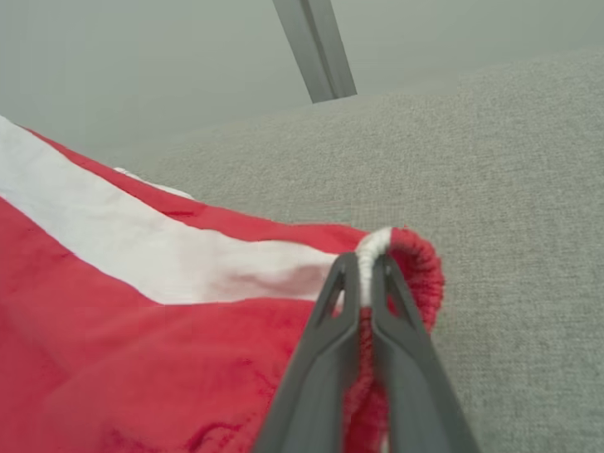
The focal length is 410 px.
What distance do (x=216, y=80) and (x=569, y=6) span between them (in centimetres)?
52.4

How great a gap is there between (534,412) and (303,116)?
27.8 centimetres

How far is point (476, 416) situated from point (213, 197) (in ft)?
0.651

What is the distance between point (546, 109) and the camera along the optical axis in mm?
218

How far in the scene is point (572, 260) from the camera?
14.0cm

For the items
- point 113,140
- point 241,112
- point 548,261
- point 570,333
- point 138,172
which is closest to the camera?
point 570,333

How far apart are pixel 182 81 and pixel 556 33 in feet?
1.870

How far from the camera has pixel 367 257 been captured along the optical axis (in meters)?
0.098

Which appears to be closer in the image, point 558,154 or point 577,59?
point 558,154

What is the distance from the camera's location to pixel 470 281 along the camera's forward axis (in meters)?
0.150

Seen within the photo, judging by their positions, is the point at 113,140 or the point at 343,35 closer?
the point at 343,35

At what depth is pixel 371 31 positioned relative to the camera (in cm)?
57.7

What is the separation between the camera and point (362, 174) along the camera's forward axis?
0.743 feet

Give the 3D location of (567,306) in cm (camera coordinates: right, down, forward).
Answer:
(9.1, 2.7, 12.9)

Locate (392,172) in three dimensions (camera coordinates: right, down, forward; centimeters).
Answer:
(5.0, -3.0, 22.0)

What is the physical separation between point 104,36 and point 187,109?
0.522ft

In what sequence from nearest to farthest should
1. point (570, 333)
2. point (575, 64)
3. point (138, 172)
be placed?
point (570, 333) → point (575, 64) → point (138, 172)

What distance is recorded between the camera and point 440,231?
174mm

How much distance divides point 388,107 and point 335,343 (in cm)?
25.0

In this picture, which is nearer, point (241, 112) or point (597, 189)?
point (597, 189)

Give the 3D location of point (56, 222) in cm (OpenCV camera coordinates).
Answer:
(-11.5, -0.2, 20.5)

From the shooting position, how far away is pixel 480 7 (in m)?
0.519

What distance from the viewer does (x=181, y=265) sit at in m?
0.176
